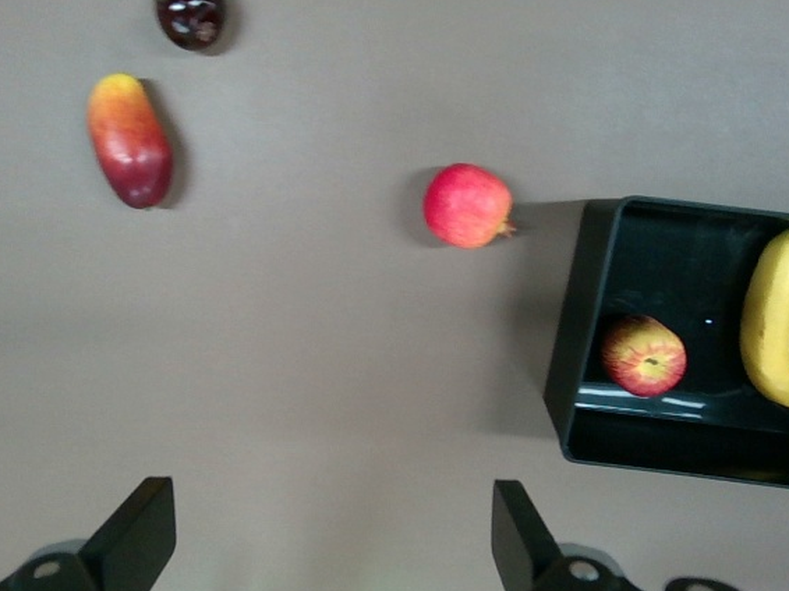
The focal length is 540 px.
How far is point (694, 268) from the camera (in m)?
0.543
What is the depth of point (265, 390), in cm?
60.2
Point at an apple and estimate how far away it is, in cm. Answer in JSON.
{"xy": [643, 356], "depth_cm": 50.0}
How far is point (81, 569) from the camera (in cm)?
10.9
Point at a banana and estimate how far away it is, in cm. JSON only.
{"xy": [774, 317], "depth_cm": 51.0}
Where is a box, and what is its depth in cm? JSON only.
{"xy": [572, 368], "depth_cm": 49.4}
